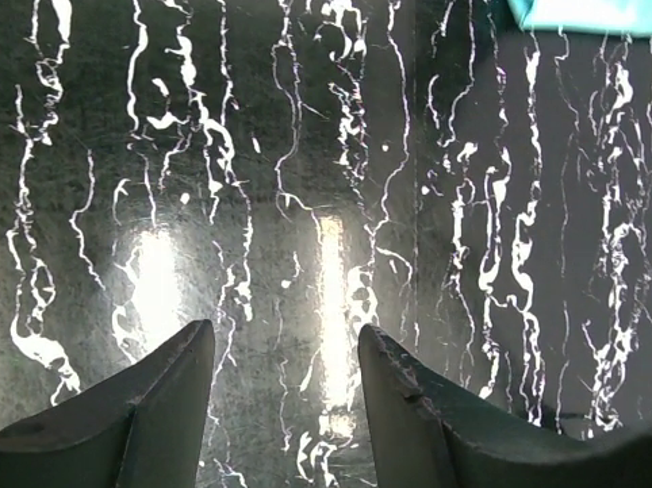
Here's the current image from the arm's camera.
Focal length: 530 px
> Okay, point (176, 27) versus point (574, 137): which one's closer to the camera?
point (176, 27)
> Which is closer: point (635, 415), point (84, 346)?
point (84, 346)
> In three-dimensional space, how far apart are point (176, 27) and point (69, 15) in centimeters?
6.0
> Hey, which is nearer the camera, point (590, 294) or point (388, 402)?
point (388, 402)
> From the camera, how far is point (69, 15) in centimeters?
28.8
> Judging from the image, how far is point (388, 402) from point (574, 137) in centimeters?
46.5
